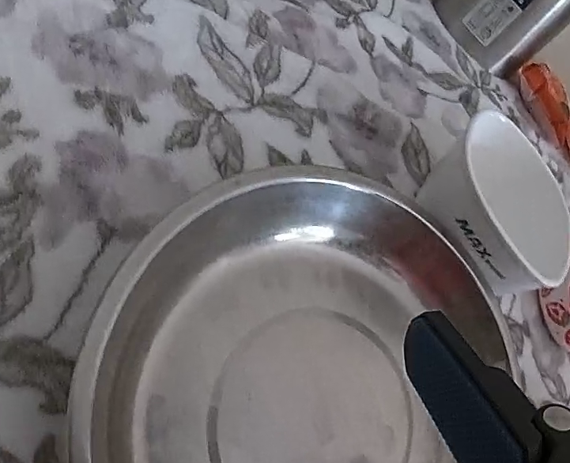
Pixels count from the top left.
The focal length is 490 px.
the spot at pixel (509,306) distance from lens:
32.4 cm
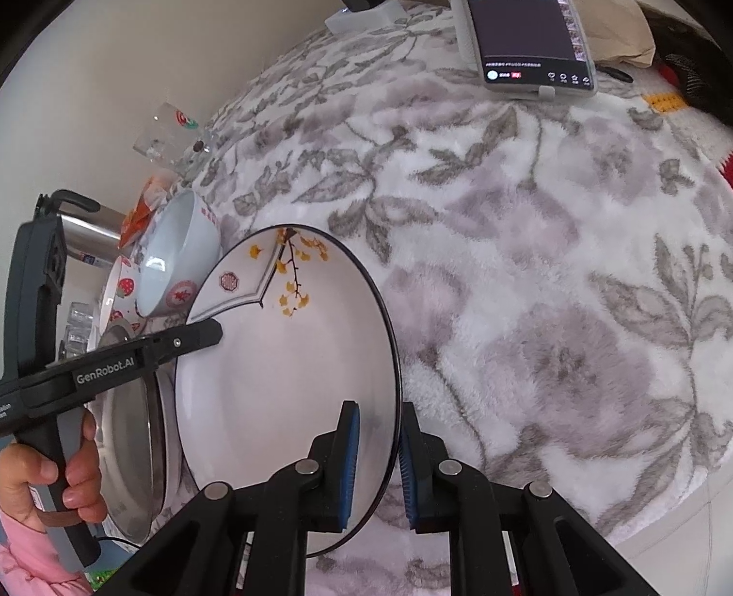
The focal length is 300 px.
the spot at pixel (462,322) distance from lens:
12.7 cm
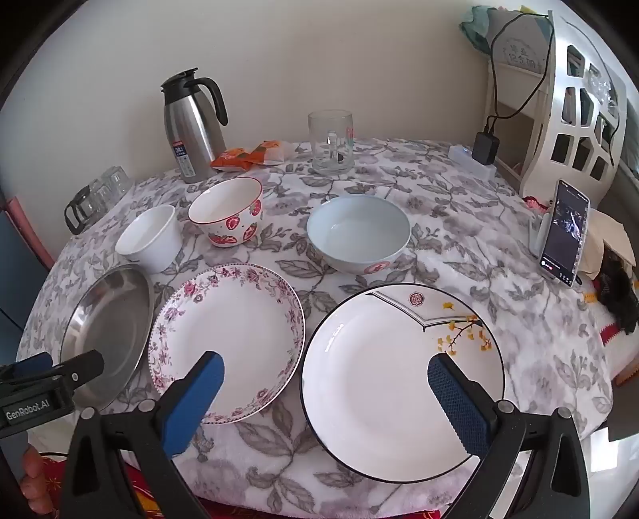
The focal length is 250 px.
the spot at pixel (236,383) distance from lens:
21.3 cm
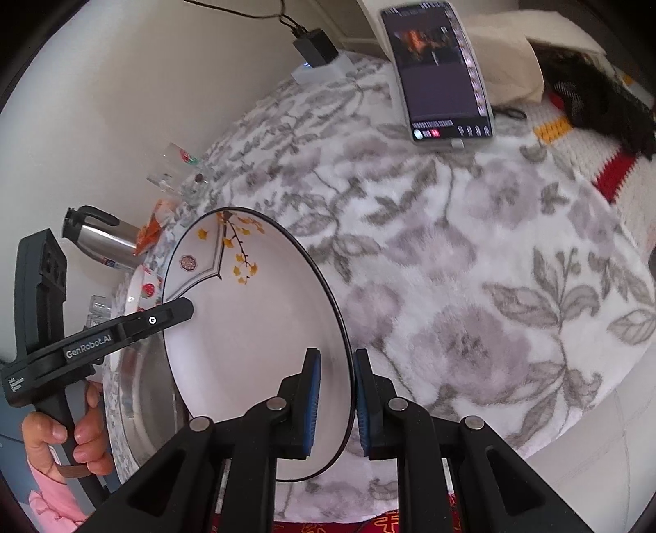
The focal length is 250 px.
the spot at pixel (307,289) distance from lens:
13.4 cm
